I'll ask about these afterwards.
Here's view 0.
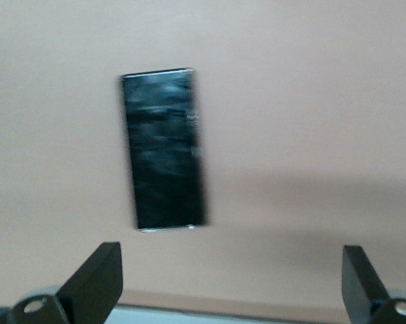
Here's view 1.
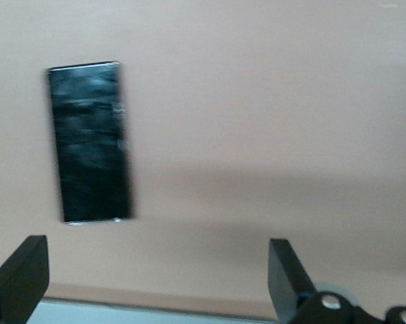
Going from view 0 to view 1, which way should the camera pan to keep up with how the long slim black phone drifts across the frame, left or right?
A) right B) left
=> B)
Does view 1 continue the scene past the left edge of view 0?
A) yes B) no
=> B)
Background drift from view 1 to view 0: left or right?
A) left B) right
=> B)
